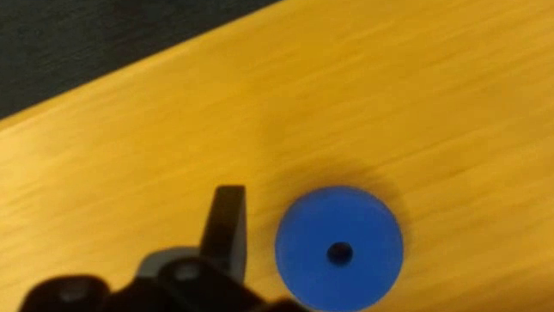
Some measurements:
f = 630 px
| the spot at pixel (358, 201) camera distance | 174 mm. |
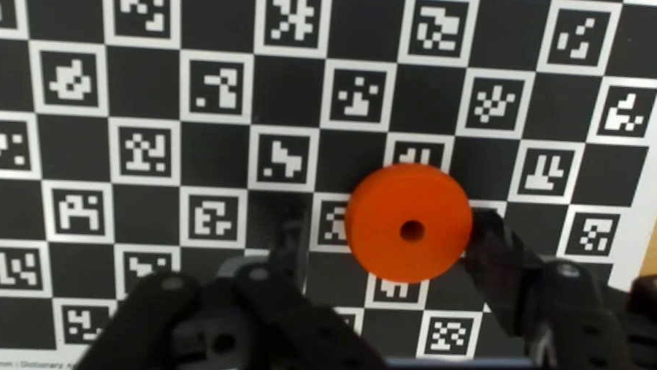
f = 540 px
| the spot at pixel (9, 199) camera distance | 152 mm. |
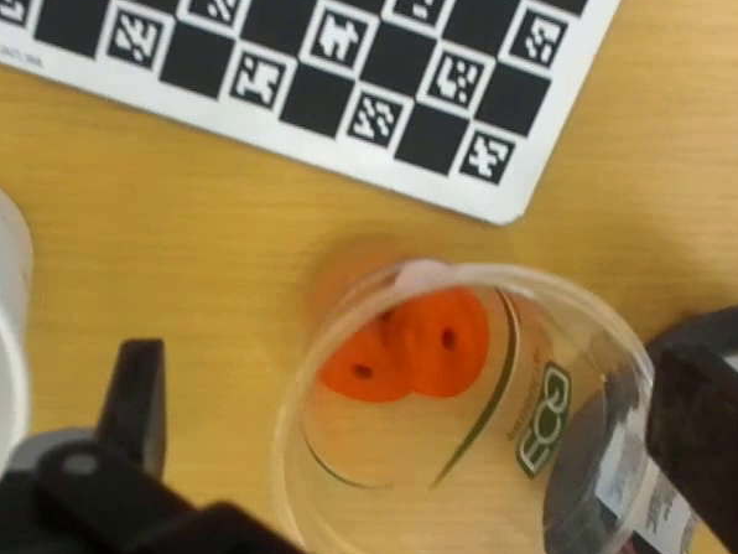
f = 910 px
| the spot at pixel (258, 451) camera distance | 334 mm. |
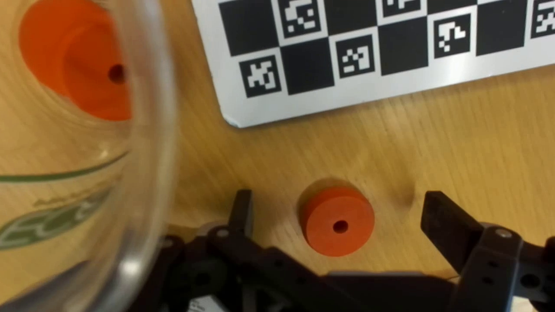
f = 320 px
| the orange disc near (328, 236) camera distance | 162 mm. |
